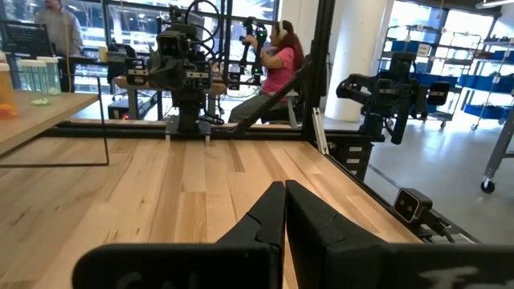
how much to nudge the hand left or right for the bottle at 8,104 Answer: left by 12.1 inches
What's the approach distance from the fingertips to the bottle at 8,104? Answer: 8.1 inches
